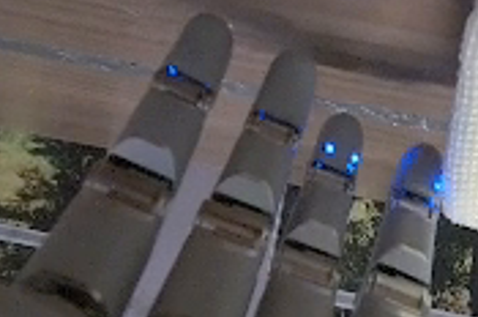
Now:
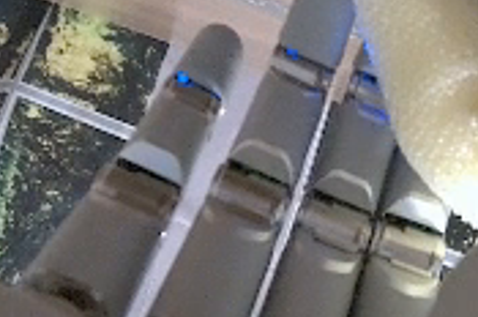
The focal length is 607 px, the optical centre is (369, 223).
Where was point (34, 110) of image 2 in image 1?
out of view
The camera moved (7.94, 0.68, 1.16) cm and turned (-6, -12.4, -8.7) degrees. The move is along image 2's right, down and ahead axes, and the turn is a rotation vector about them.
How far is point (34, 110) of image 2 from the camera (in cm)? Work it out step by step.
Match in image 1: out of view, so can't triangulate
Depth ≈ 53.6 cm
